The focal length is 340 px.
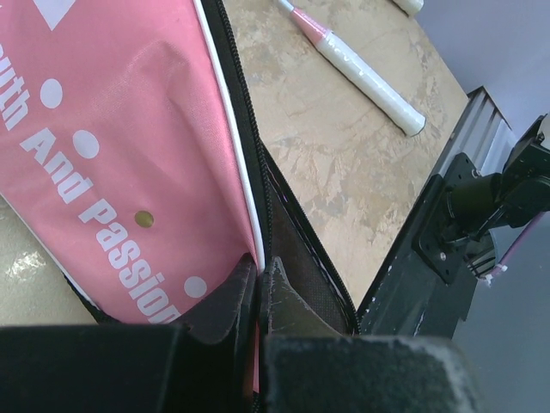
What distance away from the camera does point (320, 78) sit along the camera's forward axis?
14.75 inches

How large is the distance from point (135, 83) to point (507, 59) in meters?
0.63

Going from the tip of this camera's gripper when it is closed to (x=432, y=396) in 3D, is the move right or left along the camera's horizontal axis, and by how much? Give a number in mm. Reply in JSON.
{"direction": "right", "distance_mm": 22}

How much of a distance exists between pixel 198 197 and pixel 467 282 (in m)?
0.39

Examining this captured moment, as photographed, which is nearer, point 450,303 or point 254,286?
point 254,286

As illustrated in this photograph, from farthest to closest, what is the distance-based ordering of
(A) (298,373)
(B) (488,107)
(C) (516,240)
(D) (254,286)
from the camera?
(B) (488,107) > (C) (516,240) > (D) (254,286) > (A) (298,373)

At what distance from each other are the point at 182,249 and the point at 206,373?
0.337 ft

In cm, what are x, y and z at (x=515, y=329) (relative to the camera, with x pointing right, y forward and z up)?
(31.2, 44.0, -15.9)

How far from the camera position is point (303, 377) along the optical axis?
3.0 cm

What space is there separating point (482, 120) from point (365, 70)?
29.9 centimetres

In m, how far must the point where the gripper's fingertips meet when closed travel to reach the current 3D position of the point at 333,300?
0.08

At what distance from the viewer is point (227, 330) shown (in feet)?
0.23

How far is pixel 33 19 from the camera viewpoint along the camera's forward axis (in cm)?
14.6

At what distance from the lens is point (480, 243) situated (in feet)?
1.44

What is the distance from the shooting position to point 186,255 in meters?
0.14

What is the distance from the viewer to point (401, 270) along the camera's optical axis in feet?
1.18

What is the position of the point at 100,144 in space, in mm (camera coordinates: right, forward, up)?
(-79, 145, 28)

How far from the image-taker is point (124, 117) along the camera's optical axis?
0.452 ft

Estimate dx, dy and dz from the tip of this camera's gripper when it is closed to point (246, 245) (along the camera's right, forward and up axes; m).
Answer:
(-0.006, -0.013, 0.010)

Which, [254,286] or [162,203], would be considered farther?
[162,203]

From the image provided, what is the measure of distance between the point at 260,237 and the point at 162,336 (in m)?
0.09

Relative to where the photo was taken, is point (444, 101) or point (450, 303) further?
point (444, 101)

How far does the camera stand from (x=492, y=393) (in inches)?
14.96

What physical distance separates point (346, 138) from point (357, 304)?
0.581 feet

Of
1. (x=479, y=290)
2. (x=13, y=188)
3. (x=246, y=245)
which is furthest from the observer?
(x=479, y=290)

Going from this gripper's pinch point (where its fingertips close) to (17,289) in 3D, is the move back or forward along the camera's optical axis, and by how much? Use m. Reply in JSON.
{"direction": "forward", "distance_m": 0.040}

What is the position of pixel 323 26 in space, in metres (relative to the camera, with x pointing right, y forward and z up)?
(0.048, 0.373, 0.205)
